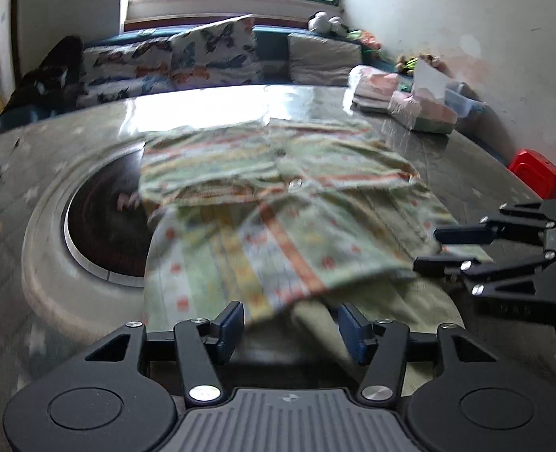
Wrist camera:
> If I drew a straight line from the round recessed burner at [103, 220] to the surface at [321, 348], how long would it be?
Measured point to point, the round recessed burner at [103, 220] and the surface at [321, 348] are 22.0 cm apart.
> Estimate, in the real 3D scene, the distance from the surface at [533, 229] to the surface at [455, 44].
The estimated distance from the surface at [455, 44] to the surface at [533, 229] is 211.5 cm.
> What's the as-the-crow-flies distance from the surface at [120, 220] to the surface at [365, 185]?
The surface at [365, 185] lies at a distance from the surface at [120, 220] of about 24.4 cm.
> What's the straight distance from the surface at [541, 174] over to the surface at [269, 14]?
Straight-line distance, the surface at [541, 174] to the surface at [269, 14]: 253.7 cm.
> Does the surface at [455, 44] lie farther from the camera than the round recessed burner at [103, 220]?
Yes
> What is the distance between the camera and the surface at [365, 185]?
The range from the camera to the surface at [365, 185] is 29.4 cm.
